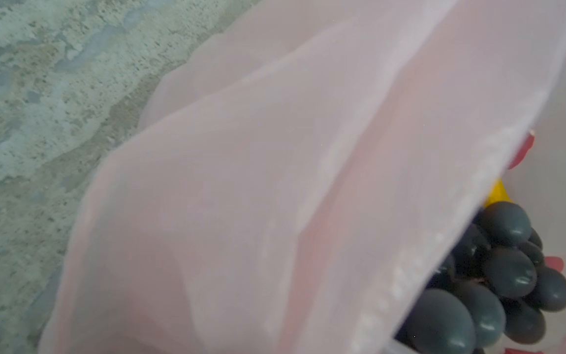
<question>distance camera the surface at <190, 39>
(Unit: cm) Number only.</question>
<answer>15.0</answer>
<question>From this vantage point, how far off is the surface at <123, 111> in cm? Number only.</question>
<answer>13.1</answer>
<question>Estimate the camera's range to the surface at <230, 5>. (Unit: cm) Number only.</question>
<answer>16.4</answer>
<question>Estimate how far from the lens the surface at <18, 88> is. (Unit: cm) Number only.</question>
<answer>11.5</answer>
